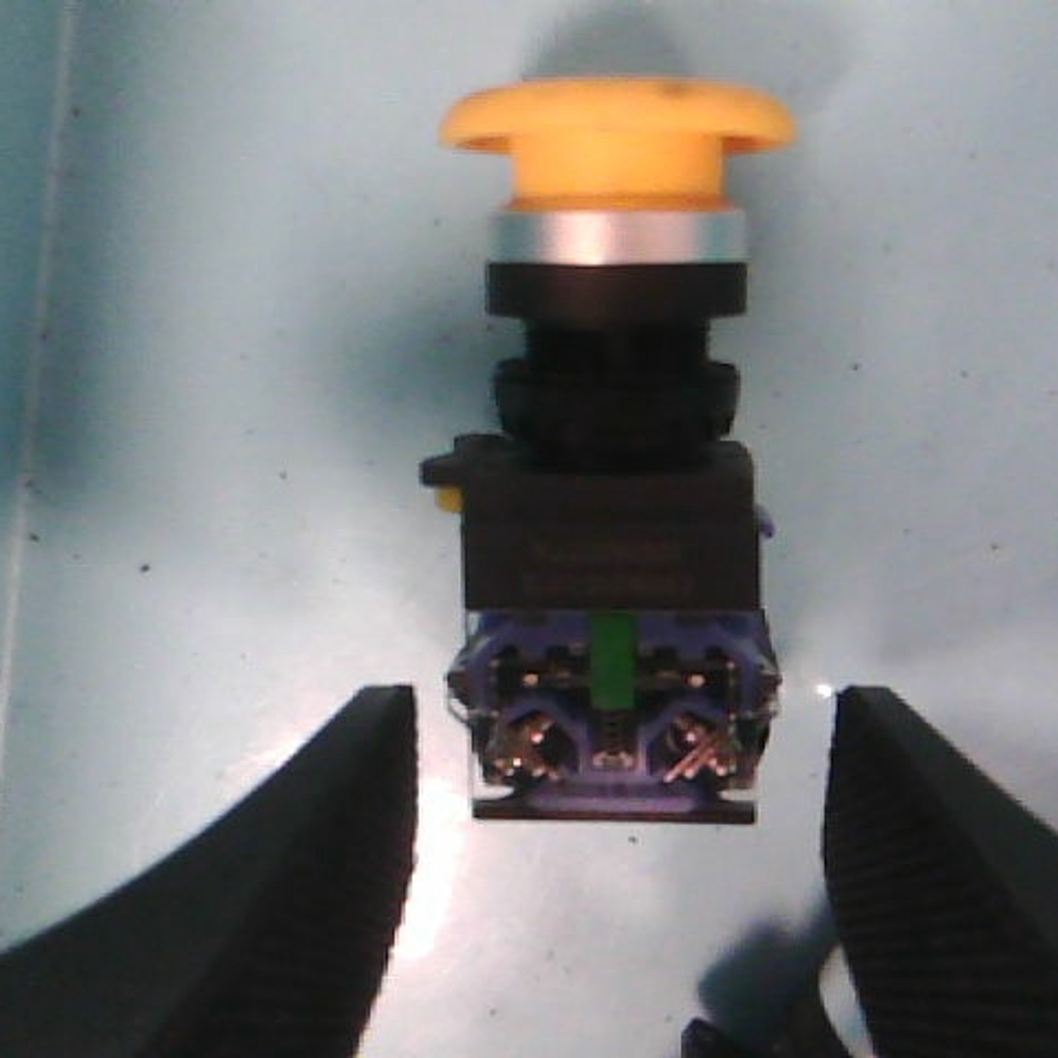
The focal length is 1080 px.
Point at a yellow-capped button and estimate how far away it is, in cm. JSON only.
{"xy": [591, 142], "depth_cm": 11.0}
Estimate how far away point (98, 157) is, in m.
0.14
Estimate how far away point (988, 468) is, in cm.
14.8
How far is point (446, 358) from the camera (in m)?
0.15
